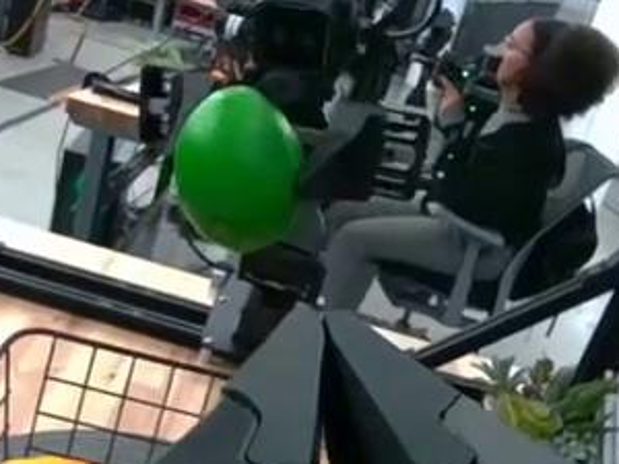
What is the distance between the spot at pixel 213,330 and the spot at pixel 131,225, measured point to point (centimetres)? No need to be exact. They're about 182 centimetres apart.
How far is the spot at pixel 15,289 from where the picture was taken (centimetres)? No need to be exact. Somewhere near 71 centimetres.
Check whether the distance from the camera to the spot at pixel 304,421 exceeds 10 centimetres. no
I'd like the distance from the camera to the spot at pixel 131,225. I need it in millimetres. Roughly 2458 millimetres.
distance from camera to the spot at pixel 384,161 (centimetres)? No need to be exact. Roughly 44 centimetres from the viewpoint.
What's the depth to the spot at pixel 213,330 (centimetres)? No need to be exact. The camera is 73 centimetres from the spot at pixel 213,330.
